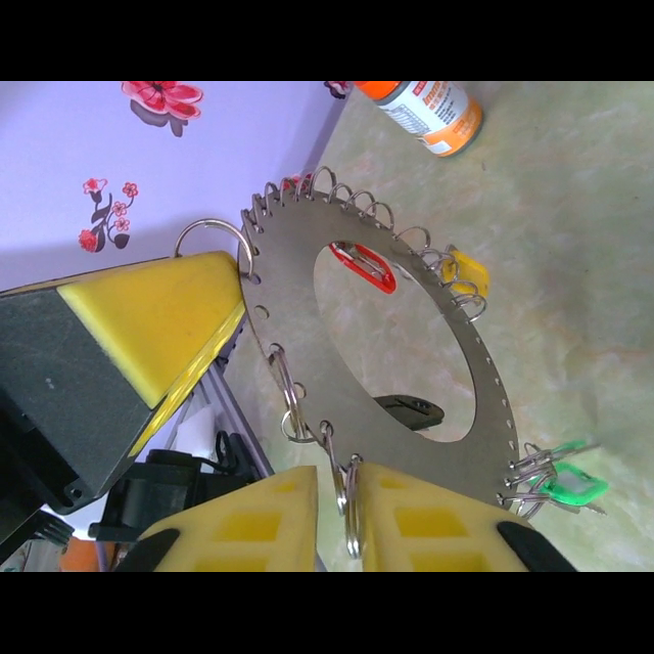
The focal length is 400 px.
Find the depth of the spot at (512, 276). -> From the viewpoint of this photo, the spot at (512, 276) is 27.6 centimeters away.
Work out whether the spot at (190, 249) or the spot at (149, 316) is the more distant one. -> Between the spot at (190, 249) and the spot at (149, 316), the one lying at greater depth is the spot at (190, 249).
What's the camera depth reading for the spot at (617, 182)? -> From the lens, the spot at (617, 182) is about 23.9 centimeters away.
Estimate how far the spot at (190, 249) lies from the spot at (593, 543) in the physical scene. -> As the crow flies, the spot at (593, 543) to the spot at (190, 249) is 60.3 centimeters.
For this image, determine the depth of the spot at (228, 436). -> By my estimate, the spot at (228, 436) is 52.7 centimeters from the camera.
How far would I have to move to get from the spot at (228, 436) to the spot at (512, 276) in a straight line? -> The direct distance between the spot at (228, 436) and the spot at (512, 276) works out to 40.5 centimeters.
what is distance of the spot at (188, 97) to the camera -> The camera's distance to the spot at (188, 97) comes out to 55.4 centimeters.
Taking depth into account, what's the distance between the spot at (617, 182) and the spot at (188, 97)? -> The direct distance between the spot at (617, 182) and the spot at (188, 97) works out to 54.2 centimeters.
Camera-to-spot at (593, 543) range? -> The picture puts the spot at (593, 543) at a depth of 19.7 centimeters.
